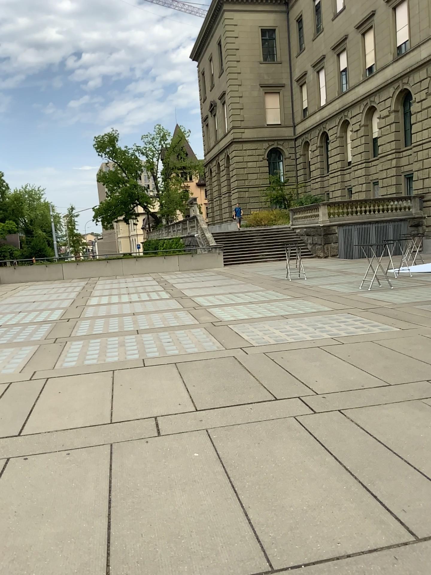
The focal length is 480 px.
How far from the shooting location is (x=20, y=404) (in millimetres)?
4559

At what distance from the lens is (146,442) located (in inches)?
142

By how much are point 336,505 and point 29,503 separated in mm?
1801

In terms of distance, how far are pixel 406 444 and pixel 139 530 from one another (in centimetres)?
192

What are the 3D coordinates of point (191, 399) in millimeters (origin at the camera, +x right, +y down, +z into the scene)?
(-238, 1061, 4449)

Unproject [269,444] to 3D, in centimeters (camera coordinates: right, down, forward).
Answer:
(38, 115, 345)

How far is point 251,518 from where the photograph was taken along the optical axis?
2.57 metres

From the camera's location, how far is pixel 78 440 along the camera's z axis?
373 cm

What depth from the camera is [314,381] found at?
4.77 meters

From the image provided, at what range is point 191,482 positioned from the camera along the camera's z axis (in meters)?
2.97

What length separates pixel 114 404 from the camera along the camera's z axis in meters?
4.44

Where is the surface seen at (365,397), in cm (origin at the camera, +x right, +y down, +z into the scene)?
(134, 100, 428)

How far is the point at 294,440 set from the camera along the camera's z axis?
138 inches

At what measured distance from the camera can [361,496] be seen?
8.91ft
